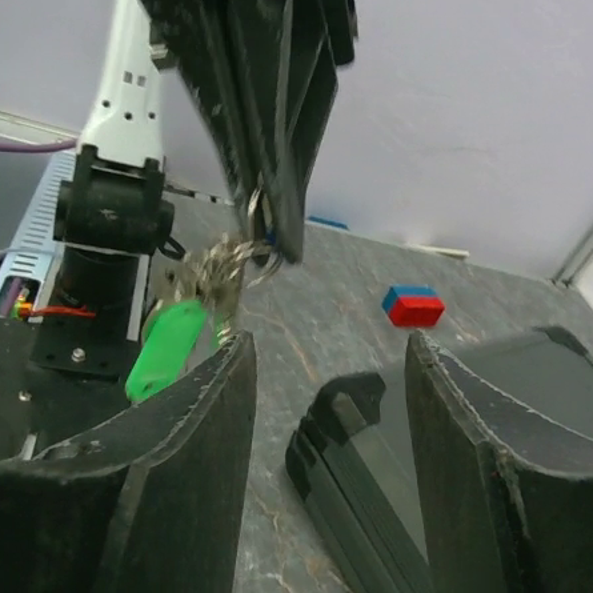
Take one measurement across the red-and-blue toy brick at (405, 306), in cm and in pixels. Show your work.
Actual span: about 7.5 cm
Opposite edges: (383, 306), (444, 306)
Apparent span = 444 - 383 = 61 px
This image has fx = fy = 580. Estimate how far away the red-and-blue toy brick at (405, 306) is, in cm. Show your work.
Distance = focal length * actual span / apparent span = 580 * 7.5 / 61 = 71.3 cm
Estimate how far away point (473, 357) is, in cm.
51.0
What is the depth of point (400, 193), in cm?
89.6
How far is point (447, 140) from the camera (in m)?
0.848
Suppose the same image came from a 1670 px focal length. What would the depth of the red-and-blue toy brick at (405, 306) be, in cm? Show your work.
Distance = focal length * actual span / apparent span = 1670 * 7.5 / 61 = 205.3 cm
